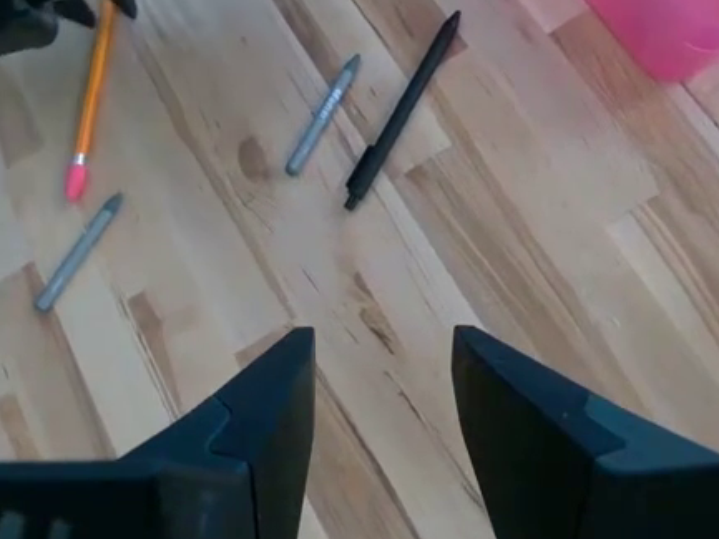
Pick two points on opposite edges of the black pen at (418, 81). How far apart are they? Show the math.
Physical size ≈ 14.5 cm
Edges: (345, 206), (459, 11)
Apparent size = √((459 - 345)² + (206 - 11)²) = 226 px
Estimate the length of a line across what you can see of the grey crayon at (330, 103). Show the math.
Physical size ≈ 9.0 cm
Edges: (290, 175), (357, 55)
Apparent size = √((357 - 290)² + (175 - 55)²) = 137 px
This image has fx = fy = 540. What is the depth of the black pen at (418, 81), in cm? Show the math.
Depth = focal length × physical size / apparent size = 540 × 14.5 / 226 = 34.6 cm
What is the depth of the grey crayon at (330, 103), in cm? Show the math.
Depth = focal length × physical size / apparent size = 540 × 9.0 / 137 = 35.5 cm
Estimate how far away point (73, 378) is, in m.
0.33
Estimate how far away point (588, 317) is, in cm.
29.7
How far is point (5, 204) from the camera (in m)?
0.36
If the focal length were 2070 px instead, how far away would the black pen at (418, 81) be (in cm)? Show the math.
Depth = focal length × physical size / apparent size = 2070 × 14.5 / 226 = 132.8 cm
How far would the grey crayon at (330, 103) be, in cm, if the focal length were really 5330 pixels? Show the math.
Depth = focal length × physical size / apparent size = 5330 × 9.0 / 137 = 350.1 cm
